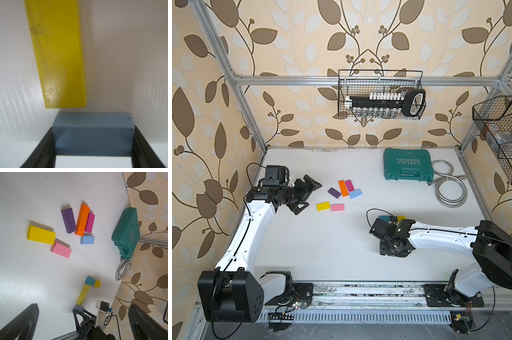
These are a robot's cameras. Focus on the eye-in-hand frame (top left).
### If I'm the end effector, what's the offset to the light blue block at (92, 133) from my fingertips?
0.1 centimetres right, 1.5 centimetres up and 0.9 centimetres back

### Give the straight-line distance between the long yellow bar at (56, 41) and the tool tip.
7.6 centimetres

